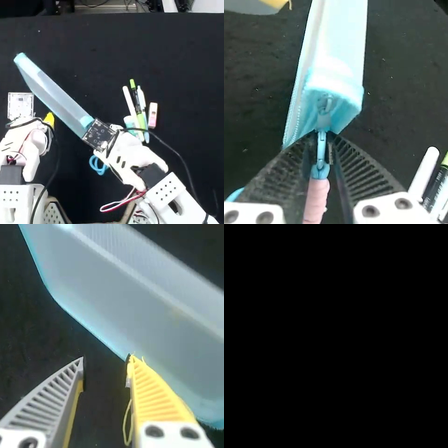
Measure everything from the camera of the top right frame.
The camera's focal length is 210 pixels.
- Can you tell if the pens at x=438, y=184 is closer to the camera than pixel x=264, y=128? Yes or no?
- no
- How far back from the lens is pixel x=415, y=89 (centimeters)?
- Around 28.0 centimeters.
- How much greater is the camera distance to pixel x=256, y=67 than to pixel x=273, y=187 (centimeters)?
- By about 12.7 centimeters.
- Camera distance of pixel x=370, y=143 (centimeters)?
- Around 22.3 centimeters.
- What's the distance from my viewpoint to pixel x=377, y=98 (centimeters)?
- Around 25.1 centimeters.
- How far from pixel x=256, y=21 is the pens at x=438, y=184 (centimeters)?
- It comes to 26.6 centimeters.
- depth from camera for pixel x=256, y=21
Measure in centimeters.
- 23.4 centimeters from the camera.
